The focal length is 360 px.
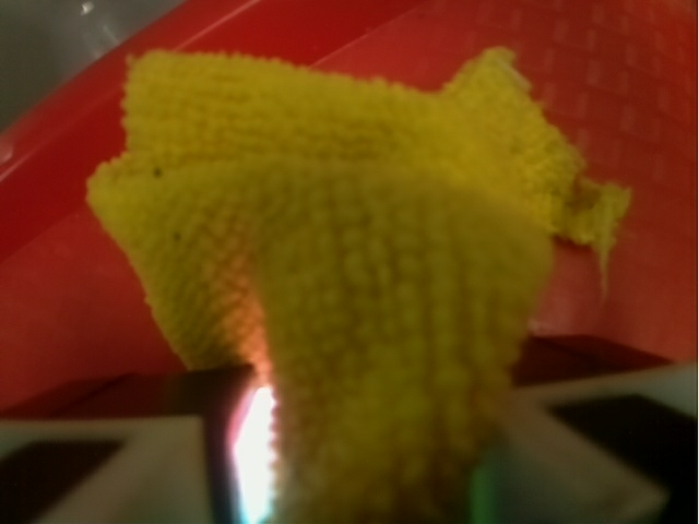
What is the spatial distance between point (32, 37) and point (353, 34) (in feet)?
0.570

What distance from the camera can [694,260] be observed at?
0.203ft

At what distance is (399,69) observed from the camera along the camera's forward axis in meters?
0.073

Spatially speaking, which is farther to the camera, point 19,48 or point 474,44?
point 19,48

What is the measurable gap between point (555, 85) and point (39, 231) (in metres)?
0.119

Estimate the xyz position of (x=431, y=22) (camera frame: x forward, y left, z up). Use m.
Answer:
(0.073, -0.021, 0.052)

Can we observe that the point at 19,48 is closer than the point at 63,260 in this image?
No

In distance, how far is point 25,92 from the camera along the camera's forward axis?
0.473 ft

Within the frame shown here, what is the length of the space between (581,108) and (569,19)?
2.1cm

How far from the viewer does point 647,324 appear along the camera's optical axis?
62mm

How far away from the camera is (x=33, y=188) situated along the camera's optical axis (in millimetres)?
73

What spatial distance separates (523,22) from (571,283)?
0.055 meters

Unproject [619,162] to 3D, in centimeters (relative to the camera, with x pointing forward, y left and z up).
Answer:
(6.5, -5.6, 2.0)

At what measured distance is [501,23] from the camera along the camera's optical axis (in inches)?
2.79

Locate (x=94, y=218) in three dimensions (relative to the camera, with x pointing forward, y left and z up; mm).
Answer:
(80, 55, 11)

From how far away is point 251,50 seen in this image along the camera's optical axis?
0.068 metres

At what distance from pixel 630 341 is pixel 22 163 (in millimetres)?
125

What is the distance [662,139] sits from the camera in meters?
0.064

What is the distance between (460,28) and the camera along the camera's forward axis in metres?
0.072

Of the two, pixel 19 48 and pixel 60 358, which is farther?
pixel 19 48
